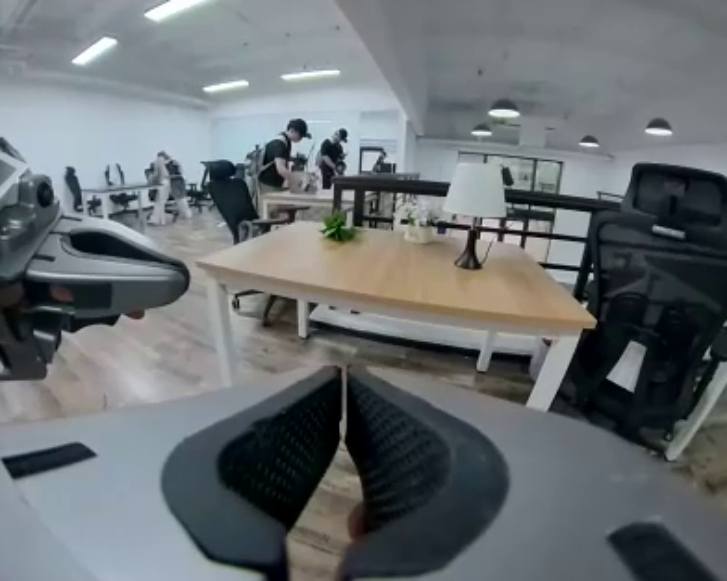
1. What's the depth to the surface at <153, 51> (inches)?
139.2 inches
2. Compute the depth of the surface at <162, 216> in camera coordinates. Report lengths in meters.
4.471 meters
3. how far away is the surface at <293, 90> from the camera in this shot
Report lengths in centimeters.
507.9 centimeters
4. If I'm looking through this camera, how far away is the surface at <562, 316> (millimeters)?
681 millimeters
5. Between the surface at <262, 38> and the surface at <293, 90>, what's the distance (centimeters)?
140.0 centimeters
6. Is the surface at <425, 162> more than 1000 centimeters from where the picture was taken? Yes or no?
No
